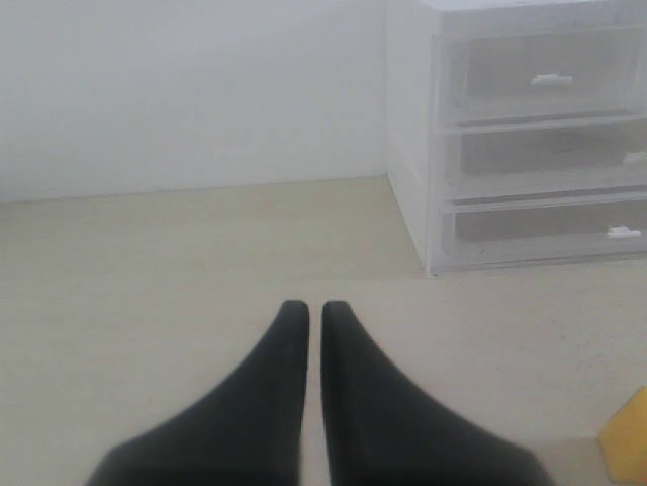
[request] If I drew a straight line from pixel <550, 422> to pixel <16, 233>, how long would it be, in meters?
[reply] about 0.628 m
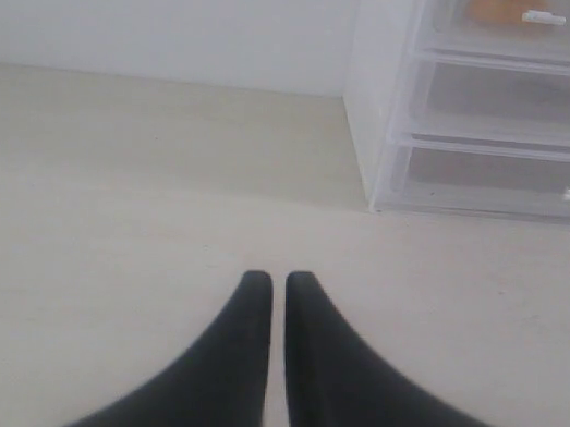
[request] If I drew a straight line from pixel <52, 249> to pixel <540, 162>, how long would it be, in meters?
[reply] about 0.412 m
